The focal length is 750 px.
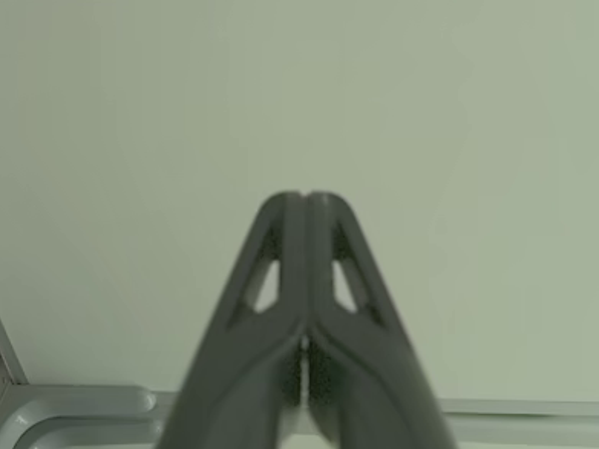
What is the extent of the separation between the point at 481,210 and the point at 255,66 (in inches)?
9.98

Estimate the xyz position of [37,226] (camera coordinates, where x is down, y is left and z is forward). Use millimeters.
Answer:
(1, 265, 766)

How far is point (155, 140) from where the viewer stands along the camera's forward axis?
2.244 ft

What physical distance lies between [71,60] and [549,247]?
47.6 cm

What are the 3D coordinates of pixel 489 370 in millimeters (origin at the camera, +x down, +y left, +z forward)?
(162, -216, 856)

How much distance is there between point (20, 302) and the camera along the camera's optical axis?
844mm

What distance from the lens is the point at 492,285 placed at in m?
0.771

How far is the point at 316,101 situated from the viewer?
0.644m

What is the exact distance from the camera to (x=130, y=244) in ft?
2.536

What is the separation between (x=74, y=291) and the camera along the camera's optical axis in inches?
32.55

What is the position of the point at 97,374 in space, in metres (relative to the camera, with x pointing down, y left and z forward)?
(0.181, 0.242, 0.920)

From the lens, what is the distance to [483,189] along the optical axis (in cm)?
68.9

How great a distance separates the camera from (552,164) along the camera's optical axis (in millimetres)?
666

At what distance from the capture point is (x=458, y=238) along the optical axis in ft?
2.404
